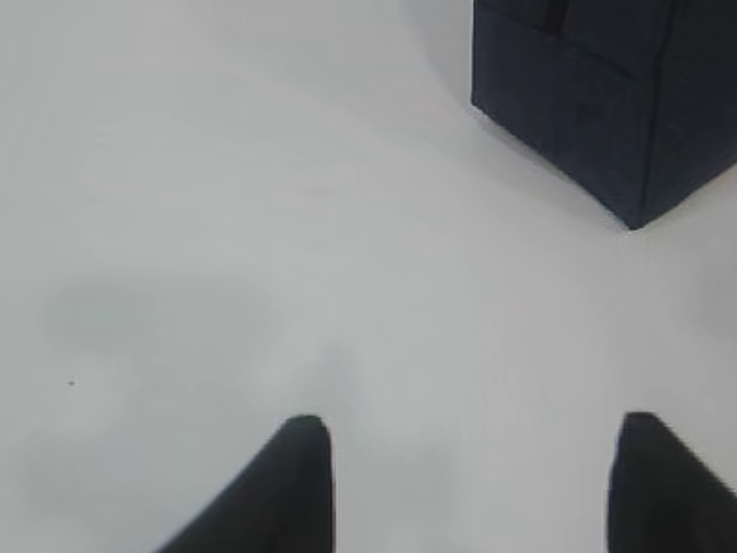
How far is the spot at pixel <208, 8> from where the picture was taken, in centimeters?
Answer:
54.4 centimeters
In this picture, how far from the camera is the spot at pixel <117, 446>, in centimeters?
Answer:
37.2 centimeters
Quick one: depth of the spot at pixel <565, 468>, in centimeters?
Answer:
34.3 centimeters
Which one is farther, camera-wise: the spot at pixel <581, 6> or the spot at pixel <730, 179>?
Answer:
The spot at pixel <730, 179>
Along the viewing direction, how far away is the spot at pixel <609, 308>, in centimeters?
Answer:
38.3 centimeters
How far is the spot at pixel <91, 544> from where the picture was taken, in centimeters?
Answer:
34.9 centimeters
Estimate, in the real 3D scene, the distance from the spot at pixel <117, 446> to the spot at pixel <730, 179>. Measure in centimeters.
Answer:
29.4 centimeters
